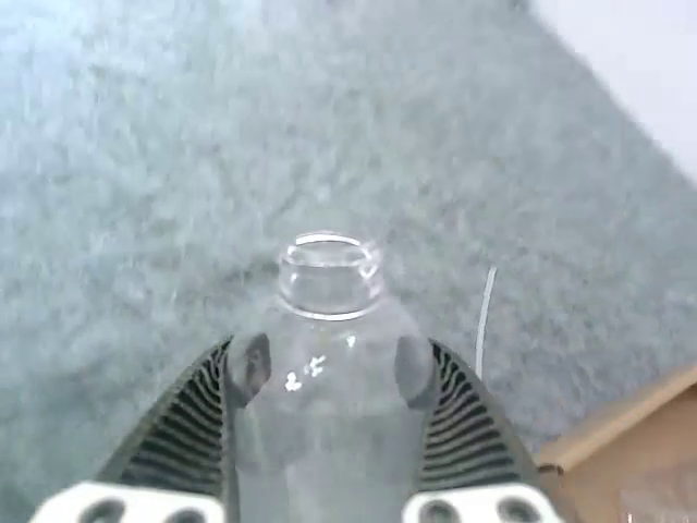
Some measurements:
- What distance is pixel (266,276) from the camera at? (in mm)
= 254
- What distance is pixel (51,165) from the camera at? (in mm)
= 253
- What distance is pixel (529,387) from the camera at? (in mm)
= 265
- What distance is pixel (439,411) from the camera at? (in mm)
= 99
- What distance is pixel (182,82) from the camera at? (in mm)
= 308
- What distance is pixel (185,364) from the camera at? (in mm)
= 220
